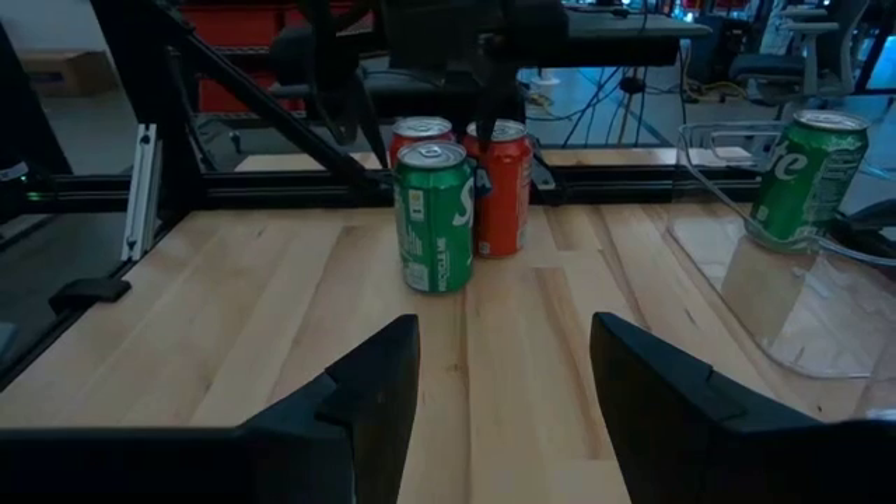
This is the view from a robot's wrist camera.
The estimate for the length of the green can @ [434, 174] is 5 inches.
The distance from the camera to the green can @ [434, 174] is 13 inches.
